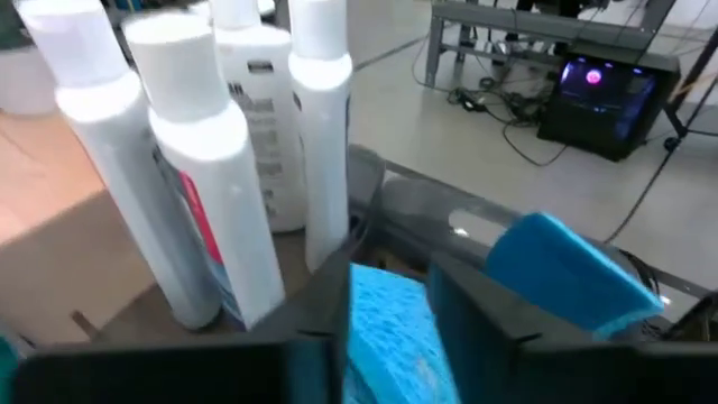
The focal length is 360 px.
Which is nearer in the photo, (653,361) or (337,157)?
(653,361)

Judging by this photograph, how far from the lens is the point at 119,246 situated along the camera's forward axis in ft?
0.77

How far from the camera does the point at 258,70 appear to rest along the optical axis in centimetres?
21.3

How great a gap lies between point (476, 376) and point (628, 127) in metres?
2.22

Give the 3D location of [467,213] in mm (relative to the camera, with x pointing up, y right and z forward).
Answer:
(-7, 66, 226)

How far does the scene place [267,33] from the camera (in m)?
0.21

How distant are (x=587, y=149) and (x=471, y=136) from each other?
2.025 feet

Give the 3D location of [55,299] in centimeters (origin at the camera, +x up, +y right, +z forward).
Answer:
(-5.3, -16.9, 19.9)

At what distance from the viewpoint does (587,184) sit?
1.75 metres

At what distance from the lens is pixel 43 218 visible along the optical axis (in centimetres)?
31.4

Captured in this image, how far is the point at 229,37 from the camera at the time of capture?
20.5 centimetres

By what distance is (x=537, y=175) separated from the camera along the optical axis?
1793mm

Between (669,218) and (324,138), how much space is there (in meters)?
1.96

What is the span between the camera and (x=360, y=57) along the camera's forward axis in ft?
9.88

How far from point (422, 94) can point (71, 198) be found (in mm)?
2364

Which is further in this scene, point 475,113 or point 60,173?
point 475,113

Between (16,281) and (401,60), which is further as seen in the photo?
(401,60)

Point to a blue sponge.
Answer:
(386, 326)
